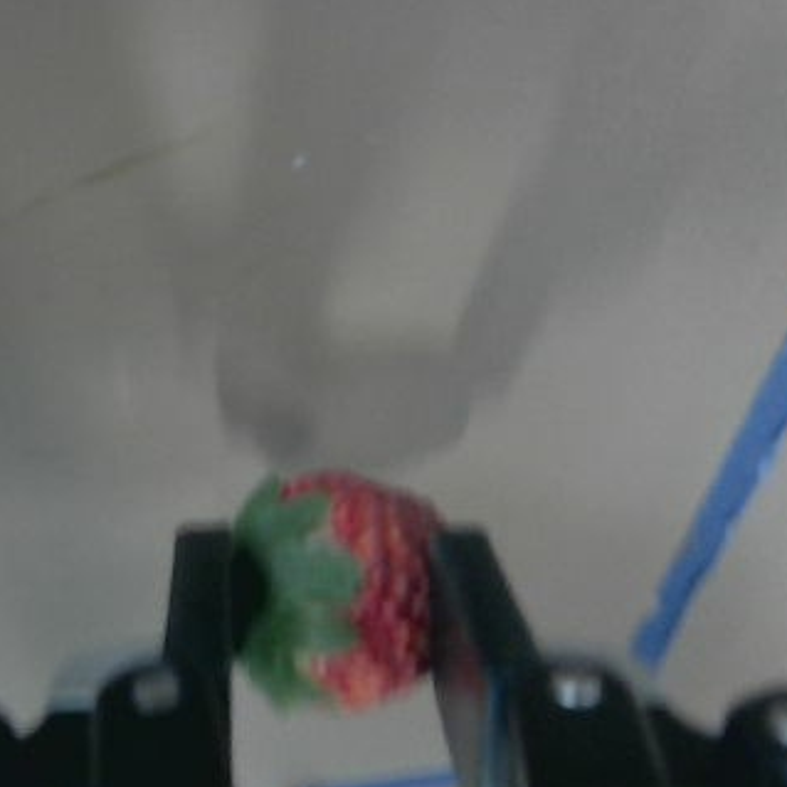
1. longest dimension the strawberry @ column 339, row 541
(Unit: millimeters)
31
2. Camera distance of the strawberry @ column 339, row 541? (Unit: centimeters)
15.0
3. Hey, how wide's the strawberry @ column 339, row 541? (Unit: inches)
0.8
